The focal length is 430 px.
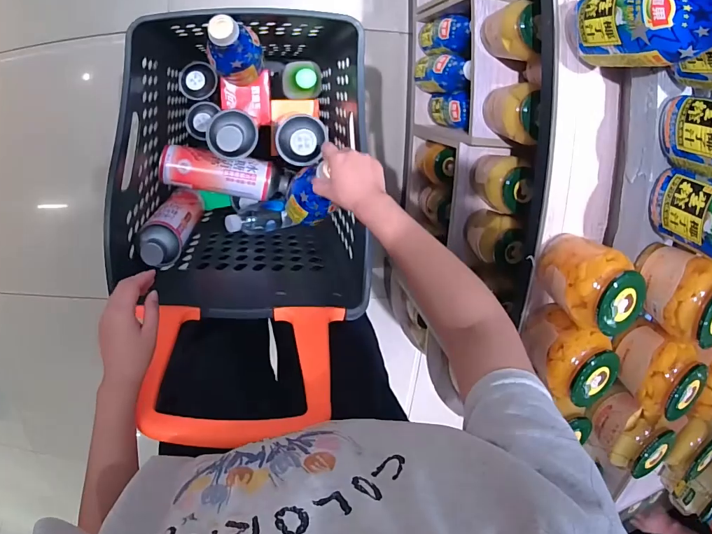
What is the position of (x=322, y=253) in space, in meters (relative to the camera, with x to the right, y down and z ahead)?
(-0.059, -0.023, 0.763)

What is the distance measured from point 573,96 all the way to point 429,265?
31.2 cm

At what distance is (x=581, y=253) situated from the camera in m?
0.50

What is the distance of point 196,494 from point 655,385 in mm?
518

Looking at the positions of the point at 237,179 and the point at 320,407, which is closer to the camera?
the point at 320,407

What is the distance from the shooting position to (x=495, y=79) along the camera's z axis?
719 millimetres

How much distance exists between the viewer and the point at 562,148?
51.2cm

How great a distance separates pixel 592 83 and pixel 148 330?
0.64m

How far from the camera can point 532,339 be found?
580 millimetres

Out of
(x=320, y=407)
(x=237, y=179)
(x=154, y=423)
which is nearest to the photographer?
(x=154, y=423)

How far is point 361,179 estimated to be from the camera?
1.741 ft

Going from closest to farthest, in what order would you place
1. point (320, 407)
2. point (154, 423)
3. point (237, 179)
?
point (154, 423)
point (320, 407)
point (237, 179)

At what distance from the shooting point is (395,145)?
3.889ft

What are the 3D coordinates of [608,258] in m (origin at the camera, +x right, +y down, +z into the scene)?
(0.305, -0.005, 0.453)

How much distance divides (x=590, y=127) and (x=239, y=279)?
0.57 metres

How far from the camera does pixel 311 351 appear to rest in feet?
1.77

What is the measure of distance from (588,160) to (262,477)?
0.55 meters

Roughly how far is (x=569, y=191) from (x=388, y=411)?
1.239 feet

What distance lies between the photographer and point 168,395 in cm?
53.5

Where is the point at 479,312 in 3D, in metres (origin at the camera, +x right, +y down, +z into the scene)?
(0.115, 0.043, 0.388)

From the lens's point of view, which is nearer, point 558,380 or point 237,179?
point 558,380

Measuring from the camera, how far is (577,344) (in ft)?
1.64
